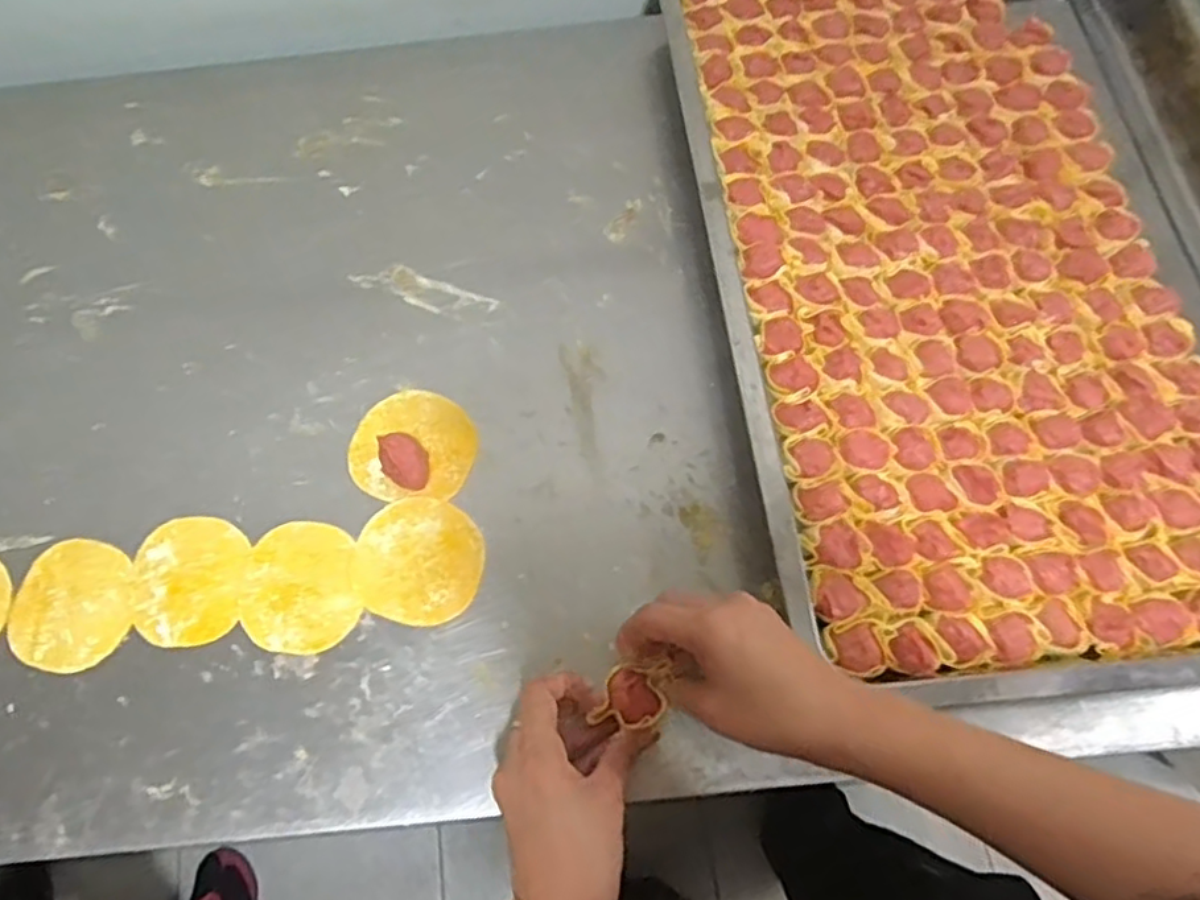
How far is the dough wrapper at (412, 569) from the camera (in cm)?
50.2
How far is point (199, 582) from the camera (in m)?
0.50
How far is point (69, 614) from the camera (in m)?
0.50
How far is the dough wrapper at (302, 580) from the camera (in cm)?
50.0
